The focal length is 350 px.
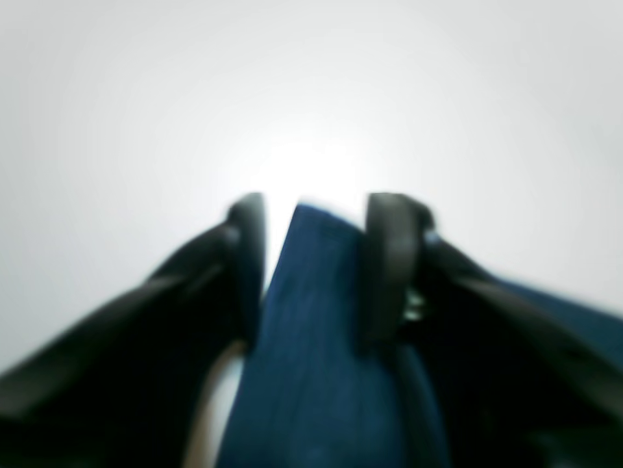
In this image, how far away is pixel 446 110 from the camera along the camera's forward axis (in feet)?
0.556

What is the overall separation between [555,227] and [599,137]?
0.195ft

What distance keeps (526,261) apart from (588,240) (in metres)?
0.032

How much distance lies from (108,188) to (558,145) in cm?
20.1

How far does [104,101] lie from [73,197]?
45mm

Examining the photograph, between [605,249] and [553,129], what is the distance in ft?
0.204

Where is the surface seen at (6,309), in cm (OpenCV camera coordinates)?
(-10.6, 2.6, 12.3)

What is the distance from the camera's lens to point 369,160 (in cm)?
15.6

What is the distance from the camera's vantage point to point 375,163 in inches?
6.14

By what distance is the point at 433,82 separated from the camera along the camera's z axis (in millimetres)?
175

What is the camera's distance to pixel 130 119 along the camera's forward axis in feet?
0.493

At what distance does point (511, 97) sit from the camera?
0.174 metres

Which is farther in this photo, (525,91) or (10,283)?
(525,91)

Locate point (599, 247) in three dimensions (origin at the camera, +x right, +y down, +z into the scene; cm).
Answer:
(12.5, 0.6, 14.8)

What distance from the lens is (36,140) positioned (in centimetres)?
14.5

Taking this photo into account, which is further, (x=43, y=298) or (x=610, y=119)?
(x=610, y=119)

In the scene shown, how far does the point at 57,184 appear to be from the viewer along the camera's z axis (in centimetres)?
13.9

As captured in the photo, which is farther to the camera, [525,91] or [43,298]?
[525,91]

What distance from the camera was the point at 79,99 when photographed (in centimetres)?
15.2

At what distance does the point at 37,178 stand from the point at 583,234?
226 mm

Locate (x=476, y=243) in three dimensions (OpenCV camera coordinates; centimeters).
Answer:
(6.9, 0.4, 14.6)
